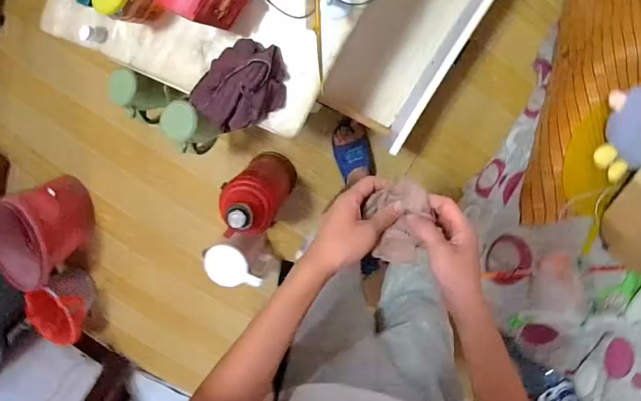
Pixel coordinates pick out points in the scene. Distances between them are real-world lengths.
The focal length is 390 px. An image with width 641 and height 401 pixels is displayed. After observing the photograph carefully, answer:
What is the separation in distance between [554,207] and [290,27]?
655 millimetres

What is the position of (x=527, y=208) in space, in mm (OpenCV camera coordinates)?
(452, 13, 779)

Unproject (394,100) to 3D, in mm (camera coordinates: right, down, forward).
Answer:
(177, -251, 948)

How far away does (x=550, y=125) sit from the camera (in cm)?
76.5

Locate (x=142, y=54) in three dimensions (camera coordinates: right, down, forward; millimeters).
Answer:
(-358, -281, 672)

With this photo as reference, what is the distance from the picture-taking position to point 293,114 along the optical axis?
2.198 feet

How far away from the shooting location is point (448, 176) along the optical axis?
115.8 cm

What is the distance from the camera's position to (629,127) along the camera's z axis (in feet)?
1.988

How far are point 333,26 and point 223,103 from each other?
224 millimetres

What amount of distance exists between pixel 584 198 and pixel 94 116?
1.534m

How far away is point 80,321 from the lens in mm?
1344

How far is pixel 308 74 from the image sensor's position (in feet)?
2.138

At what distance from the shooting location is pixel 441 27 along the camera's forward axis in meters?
0.896

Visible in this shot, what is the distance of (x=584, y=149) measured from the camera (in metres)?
0.687

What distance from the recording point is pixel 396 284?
0.683 metres
